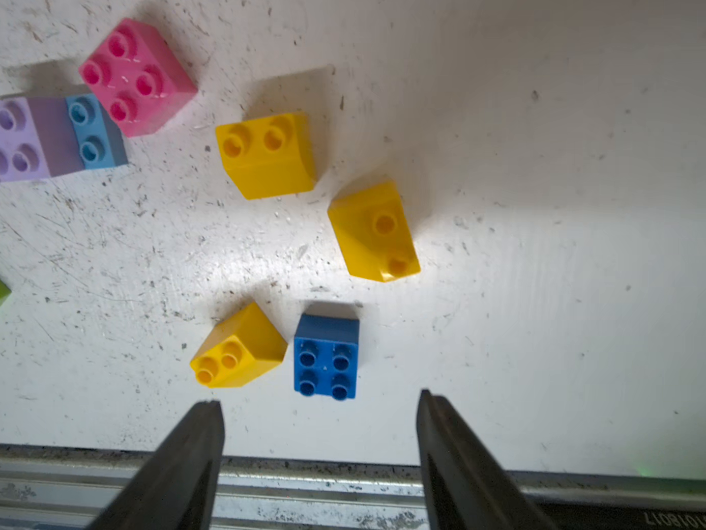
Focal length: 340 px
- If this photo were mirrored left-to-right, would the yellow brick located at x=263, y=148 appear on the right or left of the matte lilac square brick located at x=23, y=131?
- left
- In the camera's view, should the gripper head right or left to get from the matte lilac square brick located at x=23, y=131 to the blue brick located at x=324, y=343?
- right
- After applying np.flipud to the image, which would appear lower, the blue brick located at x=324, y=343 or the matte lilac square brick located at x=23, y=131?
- the matte lilac square brick
